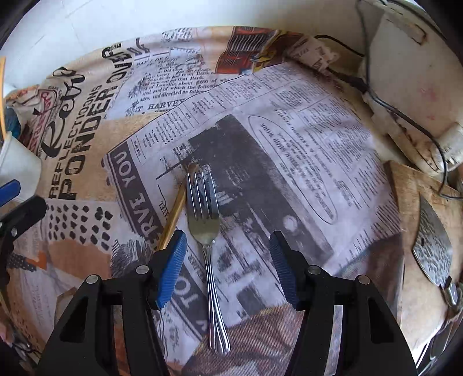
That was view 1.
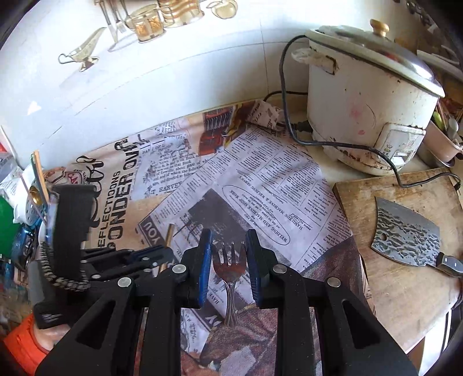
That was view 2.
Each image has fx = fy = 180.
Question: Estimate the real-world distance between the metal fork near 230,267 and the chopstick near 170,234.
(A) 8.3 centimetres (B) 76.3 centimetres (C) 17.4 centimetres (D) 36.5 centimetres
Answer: C

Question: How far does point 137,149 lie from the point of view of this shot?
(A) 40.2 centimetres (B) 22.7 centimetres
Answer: A

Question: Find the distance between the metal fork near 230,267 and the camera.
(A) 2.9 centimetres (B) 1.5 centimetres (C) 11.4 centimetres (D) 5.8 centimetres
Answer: C

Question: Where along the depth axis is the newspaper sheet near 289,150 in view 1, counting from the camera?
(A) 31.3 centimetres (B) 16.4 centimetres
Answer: B

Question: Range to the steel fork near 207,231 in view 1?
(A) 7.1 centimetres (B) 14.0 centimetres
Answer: B

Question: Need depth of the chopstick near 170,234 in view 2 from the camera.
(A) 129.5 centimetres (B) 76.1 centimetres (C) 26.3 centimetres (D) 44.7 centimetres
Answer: C

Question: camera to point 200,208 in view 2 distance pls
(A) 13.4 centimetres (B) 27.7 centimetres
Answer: B

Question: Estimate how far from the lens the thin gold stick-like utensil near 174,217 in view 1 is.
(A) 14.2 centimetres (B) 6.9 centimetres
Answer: A

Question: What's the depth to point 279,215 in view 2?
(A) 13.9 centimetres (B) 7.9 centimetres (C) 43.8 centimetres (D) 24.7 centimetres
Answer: D

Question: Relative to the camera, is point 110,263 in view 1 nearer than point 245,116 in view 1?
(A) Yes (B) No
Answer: A

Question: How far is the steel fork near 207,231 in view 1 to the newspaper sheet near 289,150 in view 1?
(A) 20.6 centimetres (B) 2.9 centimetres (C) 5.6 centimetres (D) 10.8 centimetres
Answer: D

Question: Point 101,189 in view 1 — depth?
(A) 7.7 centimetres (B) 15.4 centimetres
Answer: B

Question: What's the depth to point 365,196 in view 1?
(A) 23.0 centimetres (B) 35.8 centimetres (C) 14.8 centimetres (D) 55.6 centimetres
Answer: C

